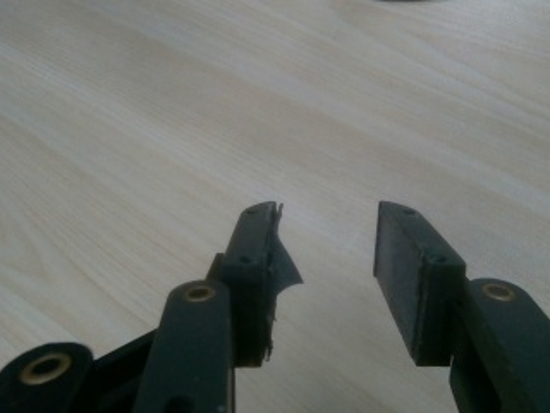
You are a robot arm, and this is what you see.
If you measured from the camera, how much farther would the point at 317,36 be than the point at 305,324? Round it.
Approximately 5 centimeters.

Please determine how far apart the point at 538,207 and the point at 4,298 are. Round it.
Somewhere around 23 centimeters.

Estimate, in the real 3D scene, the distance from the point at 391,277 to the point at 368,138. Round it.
roughly 9 centimeters

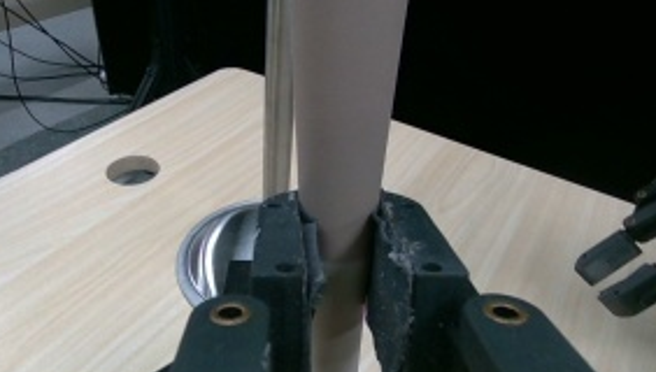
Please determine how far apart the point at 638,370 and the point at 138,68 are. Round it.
Somewhere around 144 centimeters.

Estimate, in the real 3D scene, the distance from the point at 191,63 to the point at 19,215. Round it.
roughly 111 centimeters

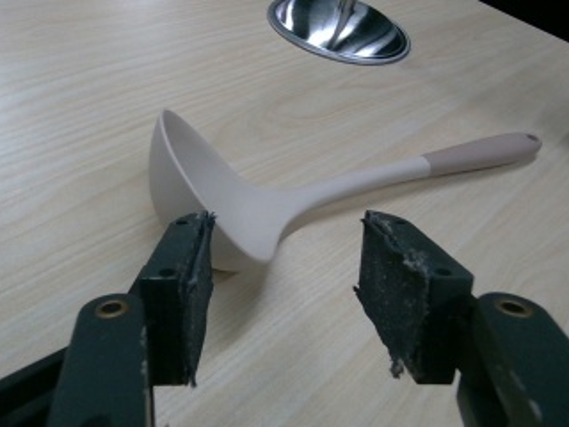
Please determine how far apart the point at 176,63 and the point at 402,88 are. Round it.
Somewhere around 19 centimeters.

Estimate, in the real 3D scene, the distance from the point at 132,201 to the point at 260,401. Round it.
roughly 12 centimeters

